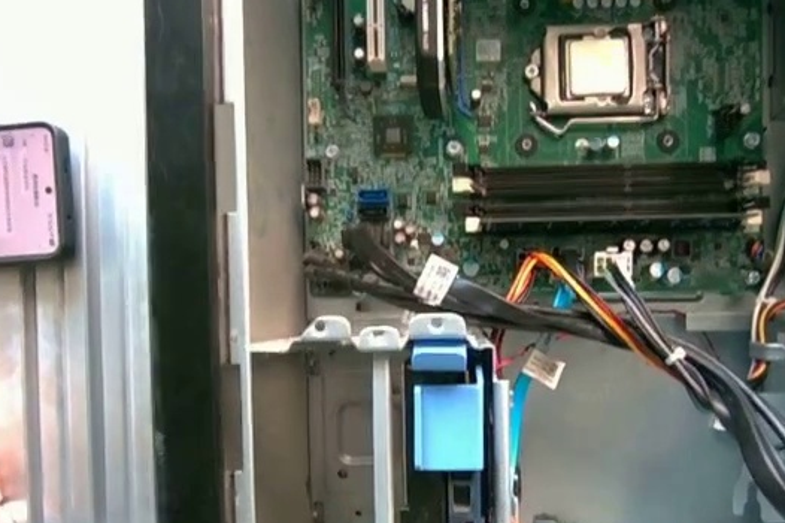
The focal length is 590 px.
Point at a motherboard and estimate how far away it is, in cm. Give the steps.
Pixel: (500, 115)
Endpoints: (306, 135), (764, 135)
Apparent span = 764 − 306 = 458 px
Actual span ≈ 24.4 cm
Distance from the camera = focal length × actual span ÷ apparent span = 590 × 24.4 ÷ 458 = 31.4 cm
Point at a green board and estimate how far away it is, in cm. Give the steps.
Pixel: (717, 41)
Endpoints: (306, 134), (761, 134)
Apparent span = 761 − 306 = 455 px
Actual span ≈ 24.2 cm
Distance from the camera = focal length × actual span ÷ apparent span = 590 × 24.2 ÷ 455 = 31.4 cm
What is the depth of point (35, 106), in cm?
34.5
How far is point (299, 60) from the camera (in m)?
0.317
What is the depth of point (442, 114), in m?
0.282
